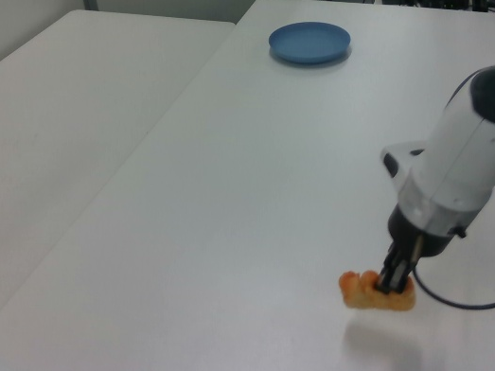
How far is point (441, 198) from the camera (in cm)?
61.0
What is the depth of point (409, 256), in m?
0.695
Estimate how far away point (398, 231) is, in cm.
68.7
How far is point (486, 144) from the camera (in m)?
0.546
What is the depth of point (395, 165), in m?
0.682
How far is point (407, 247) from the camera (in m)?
0.687
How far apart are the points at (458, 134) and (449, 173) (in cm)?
4.6
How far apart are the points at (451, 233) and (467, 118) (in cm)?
15.6
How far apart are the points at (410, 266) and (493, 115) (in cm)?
24.0
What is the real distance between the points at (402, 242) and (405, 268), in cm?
4.1
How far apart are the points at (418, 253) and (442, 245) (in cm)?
2.8
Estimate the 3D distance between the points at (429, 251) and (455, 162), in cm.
15.0
